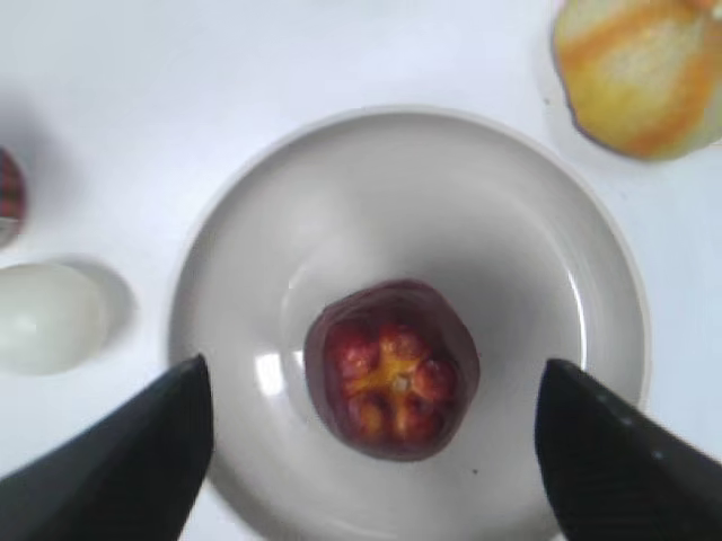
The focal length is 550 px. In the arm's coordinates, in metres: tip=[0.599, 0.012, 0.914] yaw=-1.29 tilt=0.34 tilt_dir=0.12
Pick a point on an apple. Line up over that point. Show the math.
Apple: at (392, 384)
Where the gripper would land: (359, 346)
Error right in the picture ≈ 0.011 m
Error up in the picture ≈ -0.012 m
Picture right, in the arm's axes = (cos(yaw), sin(yaw)) = (cos(-1.29), sin(-1.29)) = (0.277, -0.961)
Picture up, in the arm's axes = (-sin(yaw), cos(yaw)) = (0.961, 0.277)
Move = error right × picture right + error up × picture up = 0.011 × (0.277, -0.961) + (-0.012) × (0.961, 0.277) = (-0.008, -0.014) m
Goal = tip + move = (0.599, 0.012) + (-0.008, -0.014) = (0.591, -0.002) m
Length of the move = √((-0.008)² + (-0.014)²) = 0.016 m
Lined up already (within 0.02 m)? 0.016 < 0.02, so yes
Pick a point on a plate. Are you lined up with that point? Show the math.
Plate: at (587, 259)
Where the gripper would land: (359, 346)
Error right in the picture ≈ 0.112 m
Error up in the picture ≈ 0.029 m
Picture right, in the arm's axes = (cos(yaw), sin(yaw)) = (cos(-1.29), sin(-1.29)) = (0.277, -0.961)
Picture up, in the arm's axes = (-sin(yaw), cos(yaw)) = (0.961, 0.277)
Move = error right × picture right + error up × picture up = 0.112 × (0.277, -0.961) + 0.029 × (0.961, 0.277) = (0.059, -0.100) m
Goal = tip + move = (0.599, 0.012) + (0.059, -0.100) = (0.658, -0.088) m
Length of the move = √(0.059² + (-0.100)²) = 0.116 m
Lined up (within 0.02 m)? 0.116 ≥ 0.02, so no
